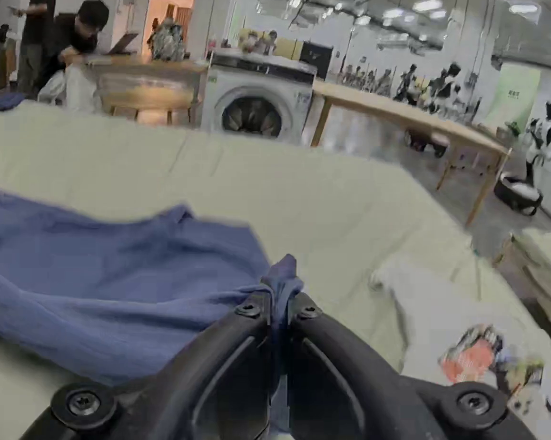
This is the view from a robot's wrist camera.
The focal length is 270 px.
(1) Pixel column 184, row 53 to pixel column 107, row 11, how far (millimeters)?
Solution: 614 mm
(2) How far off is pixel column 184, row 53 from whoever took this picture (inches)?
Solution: 58.2 in
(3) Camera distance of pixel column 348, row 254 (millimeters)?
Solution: 526 mm
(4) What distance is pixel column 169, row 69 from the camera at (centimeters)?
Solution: 136.1 cm
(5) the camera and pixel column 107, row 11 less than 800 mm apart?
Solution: Nope
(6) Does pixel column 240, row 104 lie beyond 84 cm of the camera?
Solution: Yep
